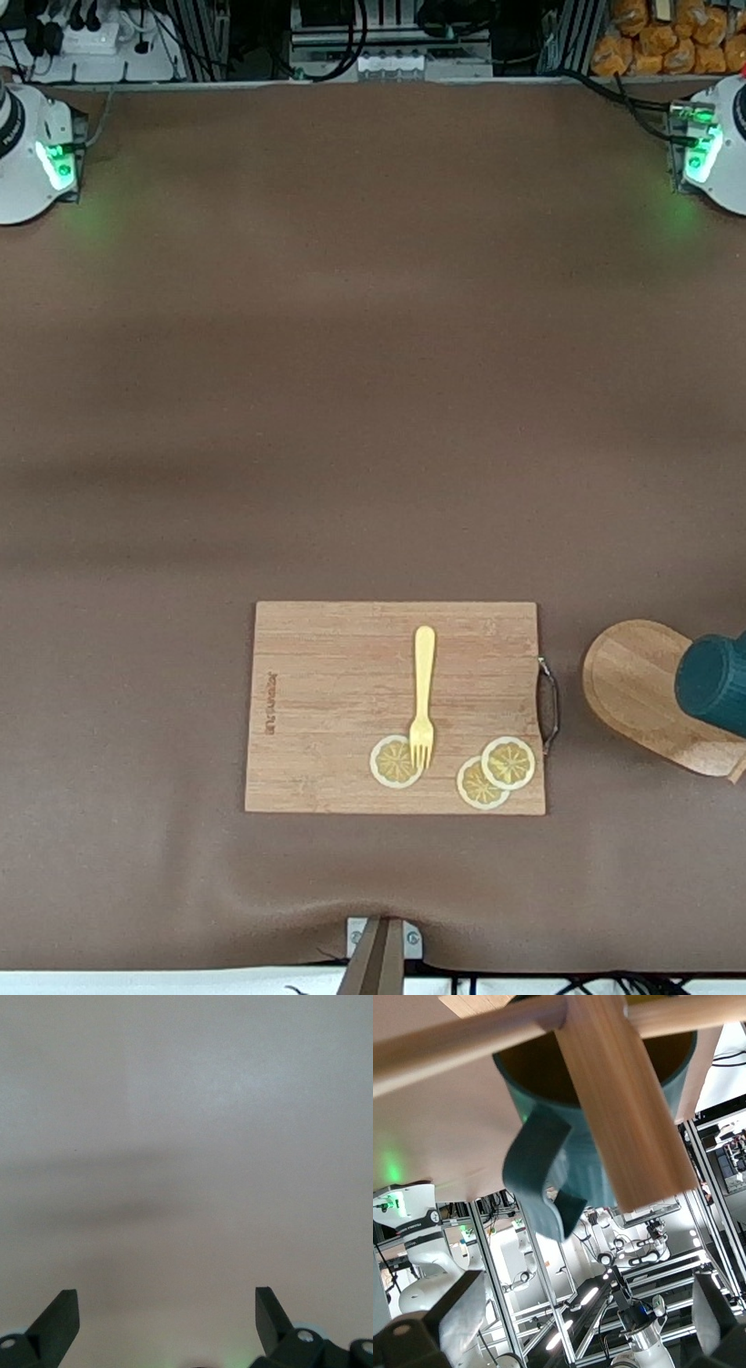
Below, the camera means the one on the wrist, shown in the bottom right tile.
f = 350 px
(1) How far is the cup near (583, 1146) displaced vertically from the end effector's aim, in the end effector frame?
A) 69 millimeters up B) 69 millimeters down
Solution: A)
